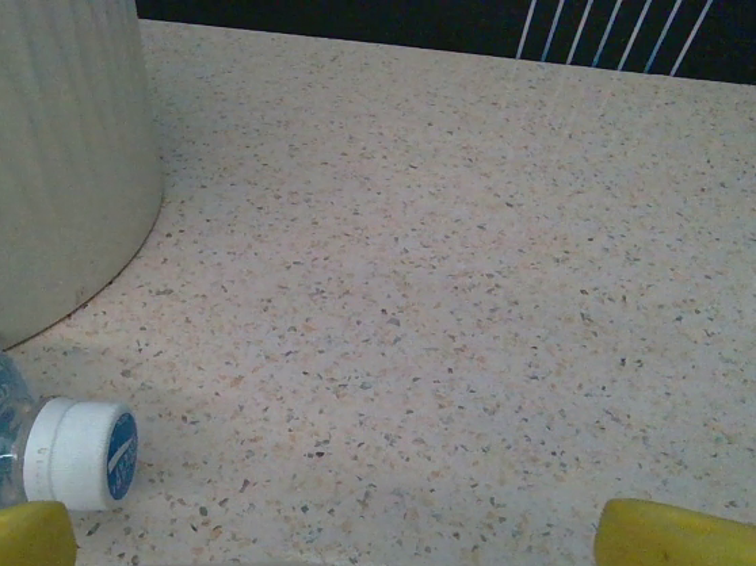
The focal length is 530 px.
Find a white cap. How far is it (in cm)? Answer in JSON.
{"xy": [83, 443], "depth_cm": 13.8}
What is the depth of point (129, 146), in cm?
22.7
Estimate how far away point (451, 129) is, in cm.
32.7
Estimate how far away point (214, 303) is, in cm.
23.0
